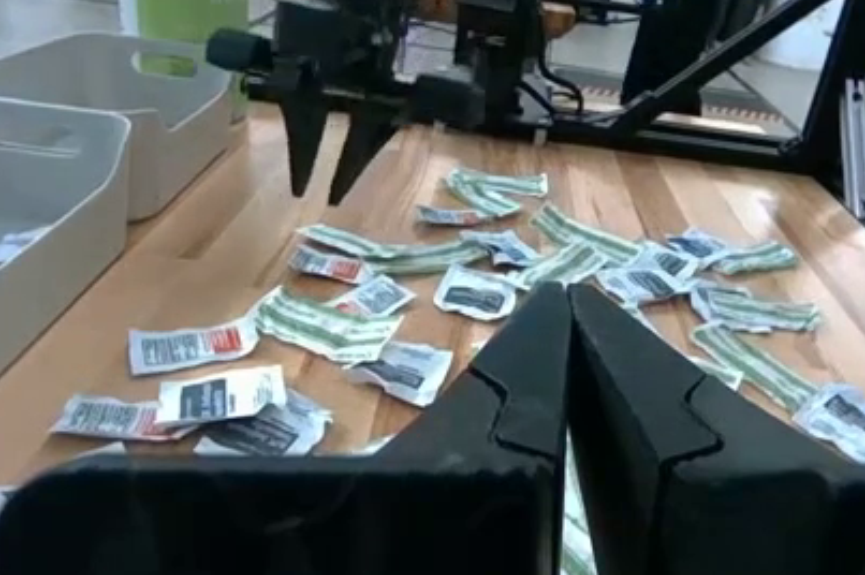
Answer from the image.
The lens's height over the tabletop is 10 in.
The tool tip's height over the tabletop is 7 in.
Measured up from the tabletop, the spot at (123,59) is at 2 in.
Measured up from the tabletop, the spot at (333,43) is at 6 in.
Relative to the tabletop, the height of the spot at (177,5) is 4 in.
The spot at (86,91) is 1 in above the tabletop.
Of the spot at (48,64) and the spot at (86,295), the spot at (86,295) is lower.
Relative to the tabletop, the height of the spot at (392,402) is 0 in.
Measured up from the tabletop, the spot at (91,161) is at 2 in.
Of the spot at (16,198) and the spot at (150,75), the spot at (150,75) is higher.
